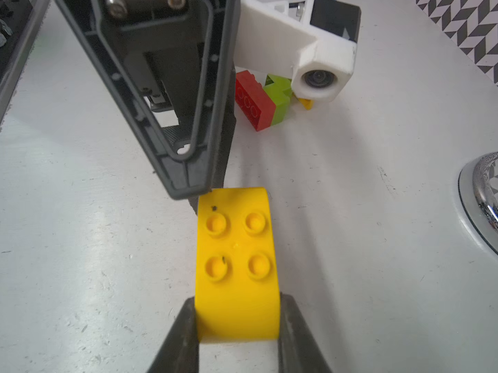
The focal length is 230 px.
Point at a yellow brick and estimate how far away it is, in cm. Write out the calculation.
Location: (238, 298)
Edge pixels: (196, 265), (275, 263)
Apparent size = √((275 - 196)² + (265 - 263)²) = 79 px
Real size ≈ 3.0 cm
Distance = focal length · real size / apparent size = 230 · 3.0 / 79 = 8.7 cm
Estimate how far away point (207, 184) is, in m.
0.080
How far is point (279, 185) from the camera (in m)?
0.248
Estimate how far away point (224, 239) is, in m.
0.091
